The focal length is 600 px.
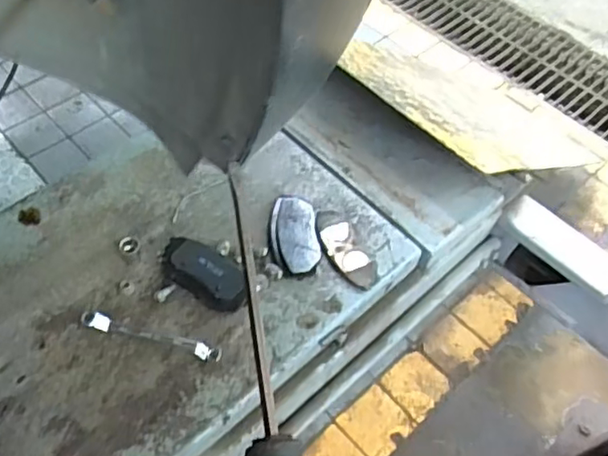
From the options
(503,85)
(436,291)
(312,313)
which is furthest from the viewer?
(503,85)

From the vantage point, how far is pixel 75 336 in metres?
0.783

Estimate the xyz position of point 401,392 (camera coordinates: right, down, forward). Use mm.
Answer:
(250, 422, 1534)

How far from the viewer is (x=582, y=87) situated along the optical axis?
7.693ft

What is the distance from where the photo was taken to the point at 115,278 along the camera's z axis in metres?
0.833

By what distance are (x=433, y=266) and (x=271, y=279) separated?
28.1cm

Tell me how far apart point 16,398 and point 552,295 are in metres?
0.878

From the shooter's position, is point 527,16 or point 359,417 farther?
point 527,16

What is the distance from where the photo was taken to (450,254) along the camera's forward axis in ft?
3.250

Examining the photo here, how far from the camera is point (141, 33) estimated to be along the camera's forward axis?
1.397 ft

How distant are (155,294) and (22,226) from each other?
0.772ft

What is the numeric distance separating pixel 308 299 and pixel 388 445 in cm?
77.1

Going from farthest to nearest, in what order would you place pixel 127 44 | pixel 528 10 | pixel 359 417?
pixel 528 10 > pixel 359 417 > pixel 127 44

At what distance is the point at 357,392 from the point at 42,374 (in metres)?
0.925

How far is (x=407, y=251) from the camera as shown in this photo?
2.988 feet

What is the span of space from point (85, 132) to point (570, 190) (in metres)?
1.612

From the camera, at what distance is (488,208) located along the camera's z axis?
38.91 inches

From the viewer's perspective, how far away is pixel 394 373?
5.123ft

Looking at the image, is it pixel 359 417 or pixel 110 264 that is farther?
pixel 359 417

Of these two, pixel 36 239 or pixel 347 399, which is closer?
pixel 36 239

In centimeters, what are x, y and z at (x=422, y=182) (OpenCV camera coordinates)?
(19.7, -7.5, 100.2)

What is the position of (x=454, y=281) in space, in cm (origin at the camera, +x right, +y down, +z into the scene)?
(26.1, 9.3, 104.9)

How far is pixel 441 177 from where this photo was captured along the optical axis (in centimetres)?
101.4
